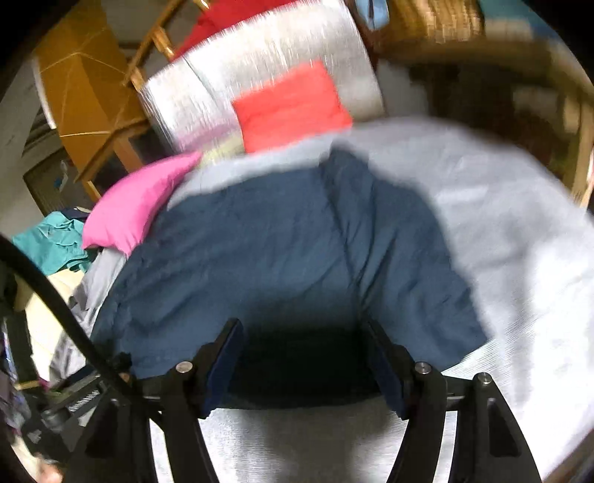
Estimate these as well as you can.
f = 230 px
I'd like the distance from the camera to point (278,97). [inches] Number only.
27.1
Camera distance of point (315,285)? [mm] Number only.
158
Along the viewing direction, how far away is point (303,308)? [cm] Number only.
15.2
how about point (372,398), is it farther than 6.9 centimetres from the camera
Yes.
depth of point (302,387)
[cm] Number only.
13.6
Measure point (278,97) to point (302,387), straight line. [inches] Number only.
35.3
